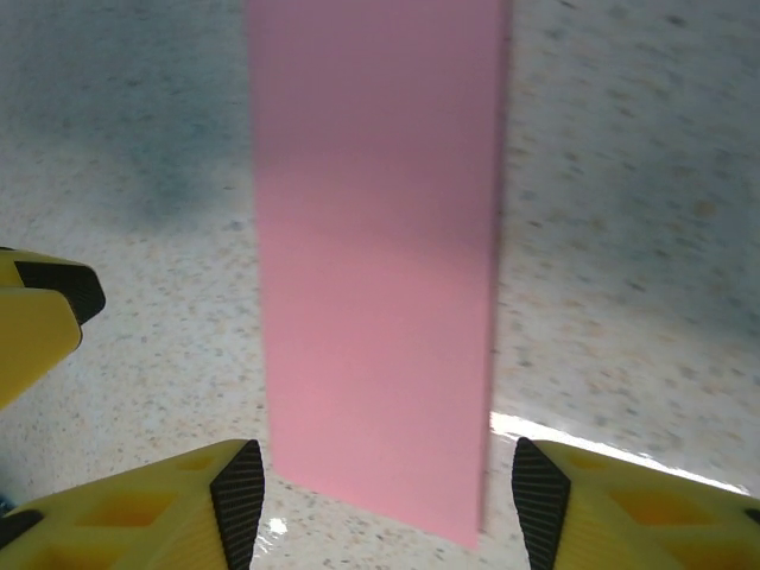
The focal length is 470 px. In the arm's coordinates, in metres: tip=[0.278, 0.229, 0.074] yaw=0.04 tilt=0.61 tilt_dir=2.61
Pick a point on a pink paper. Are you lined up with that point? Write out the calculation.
Pink paper: pixel (378, 92)
Spot straight below the gripper: (490, 371)
Gap right in the picture ≈ -0.038 m
Gap up in the picture ≈ 0.090 m
Picture right, in the arm's axes = (cos(yaw), sin(yaw)) = (cos(0.04), sin(0.04)) = (0.999, 0.040)
Picture up, in the arm's axes = (-sin(yaw), cos(yaw)) = (-0.040, 0.999)
Move = gap right * picture right + gap up * picture up = -0.038 * (0.999, 0.040) + 0.090 * (-0.040, 0.999) = (-0.042, 0.088) m
Goal = tip + move = (0.278, 0.229) + (-0.042, 0.088) = (0.236, 0.317) m
Length of the move = sqrt((-0.042)^2 + 0.088^2) = 0.098 m
Lined up (within 0.02 m)? 0.098 >= 0.02, so no
